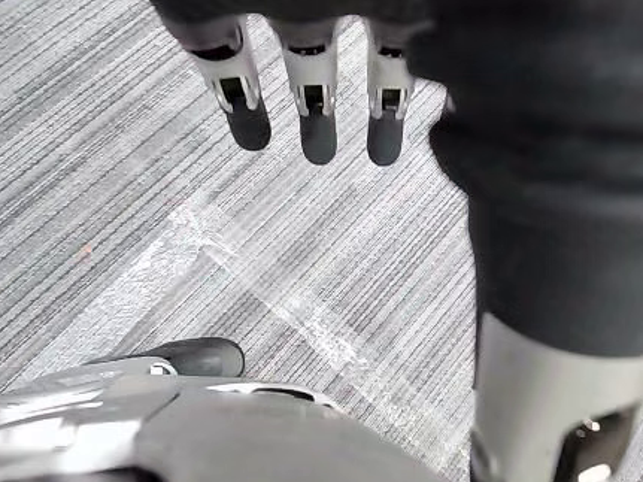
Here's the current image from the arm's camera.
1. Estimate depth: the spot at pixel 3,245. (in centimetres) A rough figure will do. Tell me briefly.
Relative to the camera, the spot at pixel 3,245 sits at a depth of 52 cm.
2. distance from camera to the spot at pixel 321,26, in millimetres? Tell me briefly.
From where the picture was taken, the spot at pixel 321,26 is about 125 mm away.
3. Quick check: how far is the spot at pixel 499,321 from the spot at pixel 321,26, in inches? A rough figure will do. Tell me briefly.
The distance from the spot at pixel 499,321 to the spot at pixel 321,26 is 4 in.
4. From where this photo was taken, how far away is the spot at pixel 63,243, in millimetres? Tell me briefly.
Relative to the camera, the spot at pixel 63,243 sits at a depth of 525 mm.
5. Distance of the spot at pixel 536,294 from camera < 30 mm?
no
